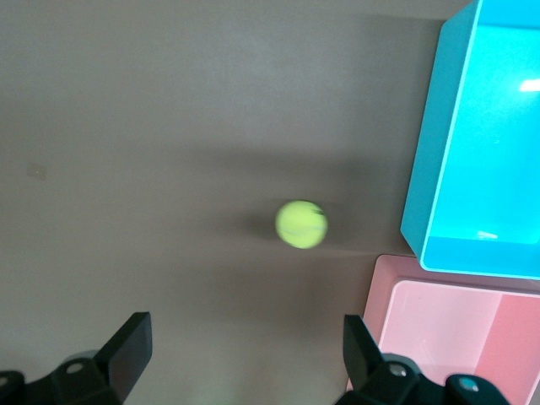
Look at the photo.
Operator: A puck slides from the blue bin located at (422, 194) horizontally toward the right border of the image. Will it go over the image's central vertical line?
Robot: no
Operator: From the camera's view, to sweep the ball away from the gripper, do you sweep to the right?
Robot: yes
